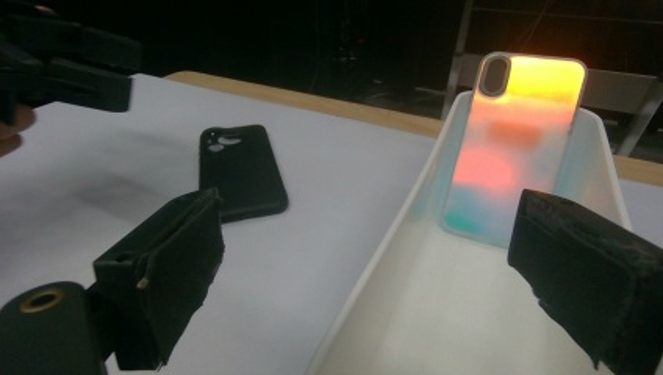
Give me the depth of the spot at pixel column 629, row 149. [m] 1.386m
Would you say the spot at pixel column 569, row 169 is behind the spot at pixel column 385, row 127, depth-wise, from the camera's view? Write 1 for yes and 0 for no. 0
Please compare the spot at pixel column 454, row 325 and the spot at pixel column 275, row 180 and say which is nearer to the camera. the spot at pixel column 454, row 325
